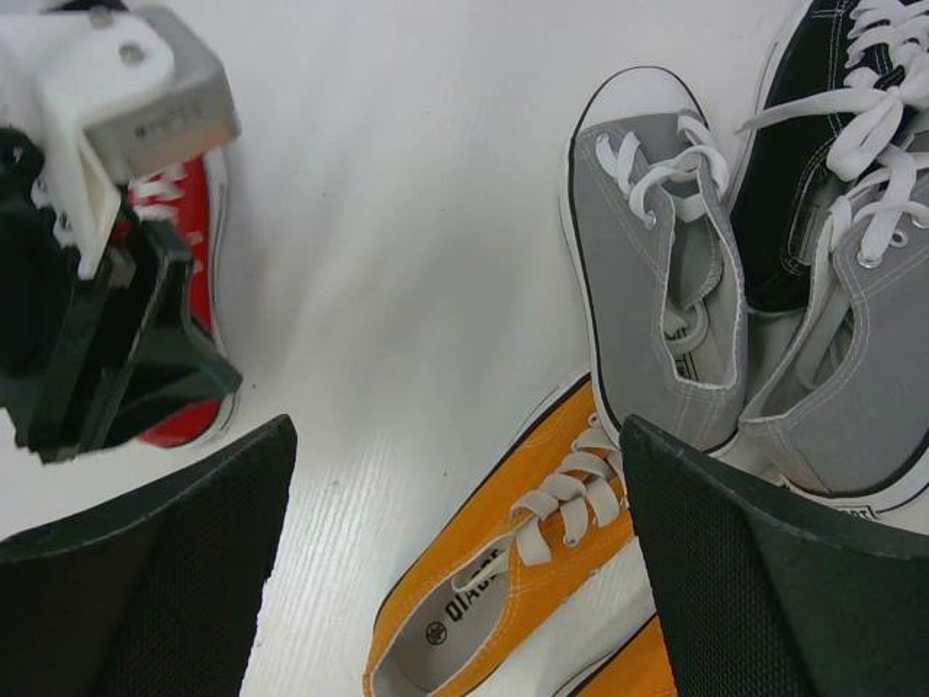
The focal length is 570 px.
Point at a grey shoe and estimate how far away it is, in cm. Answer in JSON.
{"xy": [646, 221], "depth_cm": 26.7}
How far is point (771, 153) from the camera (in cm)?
31.1
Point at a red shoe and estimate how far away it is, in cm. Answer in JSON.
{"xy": [185, 195], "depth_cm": 37.5}
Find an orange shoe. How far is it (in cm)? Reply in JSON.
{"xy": [520, 545], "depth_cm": 25.3}
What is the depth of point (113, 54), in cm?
15.0
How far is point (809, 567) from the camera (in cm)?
6.8
